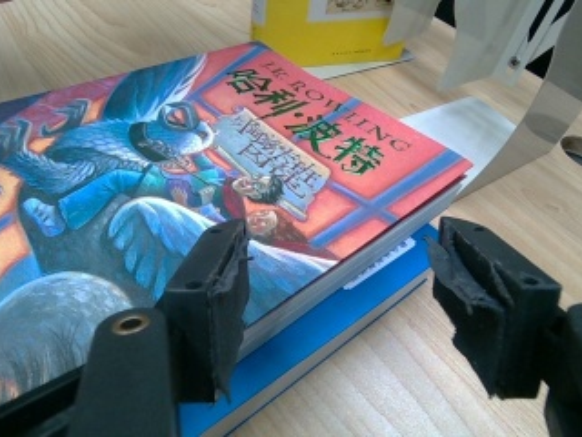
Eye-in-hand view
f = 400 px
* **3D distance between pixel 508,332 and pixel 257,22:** 30.3 cm.
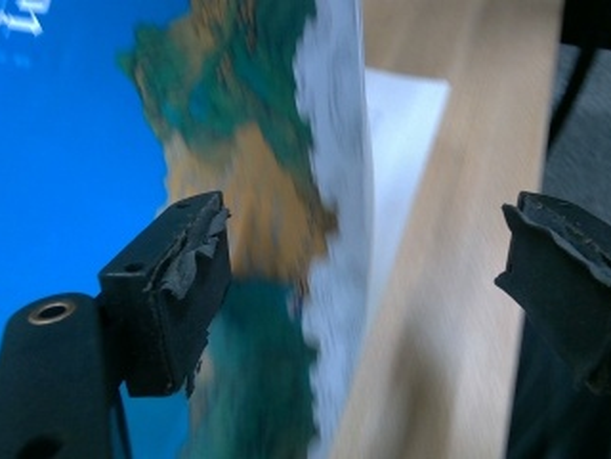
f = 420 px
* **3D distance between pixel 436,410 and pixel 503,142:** 11.6 cm.
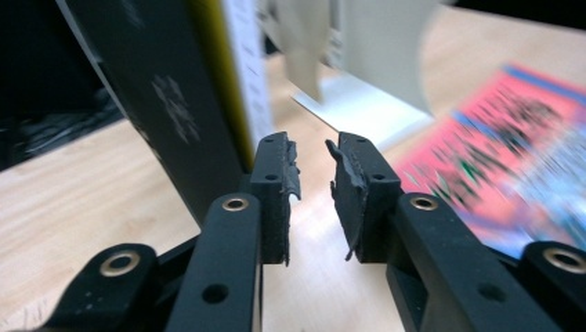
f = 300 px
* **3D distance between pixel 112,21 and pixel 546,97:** 26.2 cm.
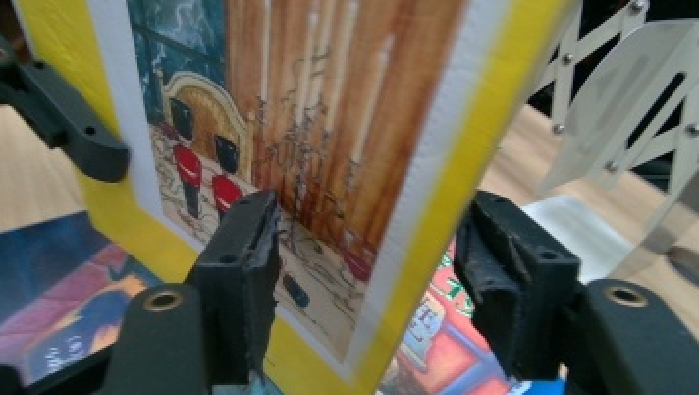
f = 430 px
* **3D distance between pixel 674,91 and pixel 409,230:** 33.2 cm.
